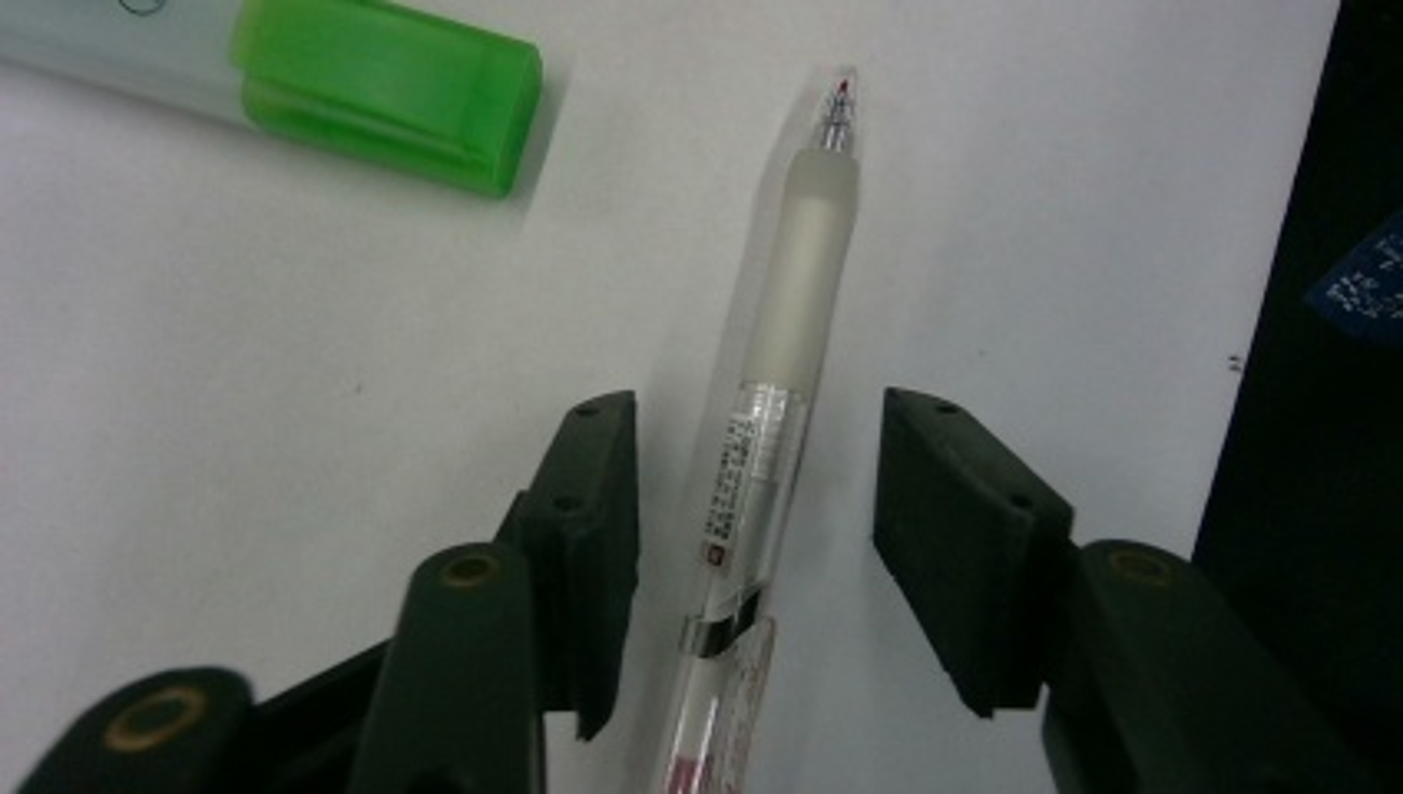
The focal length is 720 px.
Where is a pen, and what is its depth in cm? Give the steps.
Position in the image: (729, 630)
Opposite edges: (725, 426), (803, 441)
Size in the image = √((803 - 725)² + (441 - 426)²) = 79 px
Physical size ≈ 1.3 cm
Distance = focal length · physical size / size in the image = 720 · 1.3 / 79 = 11.8 cm
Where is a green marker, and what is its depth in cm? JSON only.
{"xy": [362, 77], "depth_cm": 10.7}
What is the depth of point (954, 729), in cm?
12.0
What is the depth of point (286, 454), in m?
0.117
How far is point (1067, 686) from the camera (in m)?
0.068
